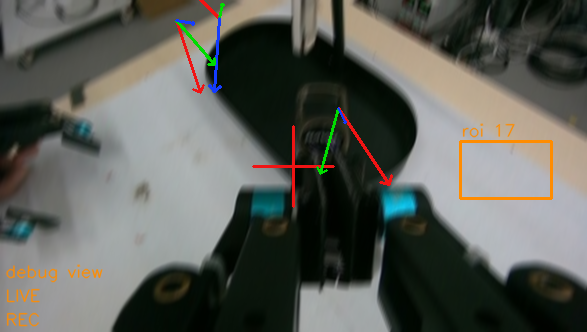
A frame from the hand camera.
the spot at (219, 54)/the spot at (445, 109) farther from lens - the spot at (219, 54)
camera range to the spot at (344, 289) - 10.2in
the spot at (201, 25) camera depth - 20.2in
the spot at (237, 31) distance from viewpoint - 16.6in
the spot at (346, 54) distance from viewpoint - 14.2in
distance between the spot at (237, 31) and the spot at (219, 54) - 1.7in
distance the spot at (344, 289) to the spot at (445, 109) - 9.1in
